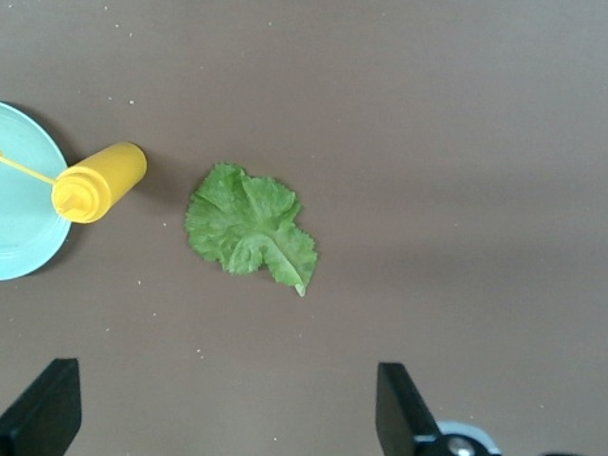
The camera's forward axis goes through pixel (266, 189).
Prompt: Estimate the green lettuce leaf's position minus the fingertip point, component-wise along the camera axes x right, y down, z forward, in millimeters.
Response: (-16, -19, 386)

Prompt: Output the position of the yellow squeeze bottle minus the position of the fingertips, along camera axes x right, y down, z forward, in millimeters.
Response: (-128, -62, 235)

